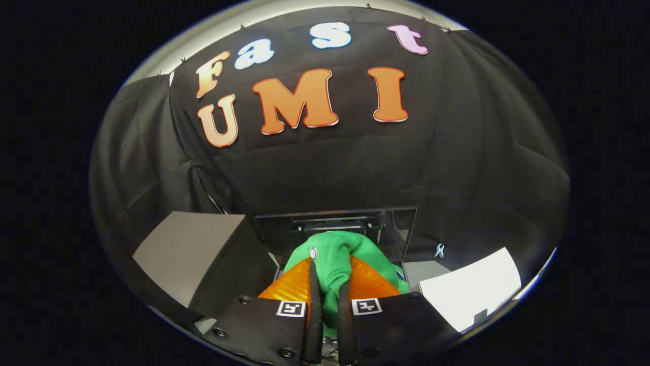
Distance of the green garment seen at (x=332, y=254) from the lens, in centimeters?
Approximately 11.8 centimeters.

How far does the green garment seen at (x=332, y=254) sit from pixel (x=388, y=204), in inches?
Approximately 34.0 inches.

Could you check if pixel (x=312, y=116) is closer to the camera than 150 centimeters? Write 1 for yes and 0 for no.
1

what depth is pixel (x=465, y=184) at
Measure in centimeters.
Approximately 73.8 centimeters.

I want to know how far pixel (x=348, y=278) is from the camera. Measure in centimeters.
Approximately 9.7 centimeters.

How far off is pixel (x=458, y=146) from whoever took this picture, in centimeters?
Approximately 65.8 centimeters.

